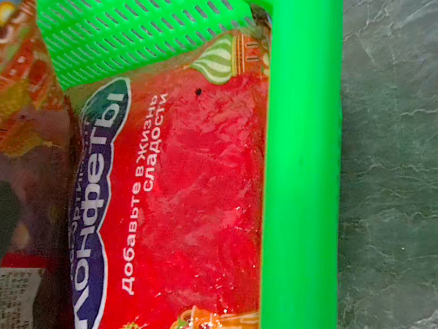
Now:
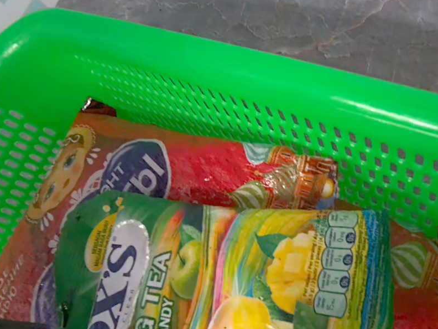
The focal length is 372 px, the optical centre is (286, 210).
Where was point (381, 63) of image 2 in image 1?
hidden
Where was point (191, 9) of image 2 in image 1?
hidden
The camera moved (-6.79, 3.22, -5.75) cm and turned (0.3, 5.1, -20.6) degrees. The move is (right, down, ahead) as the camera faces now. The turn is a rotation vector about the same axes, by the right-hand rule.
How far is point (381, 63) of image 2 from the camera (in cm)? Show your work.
In image 1: hidden, so can't triangulate
Depth by eye ≈ 26.1 cm
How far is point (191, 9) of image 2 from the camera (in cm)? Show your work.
In image 1: hidden, so can't triangulate
Depth by eye ≈ 34.6 cm
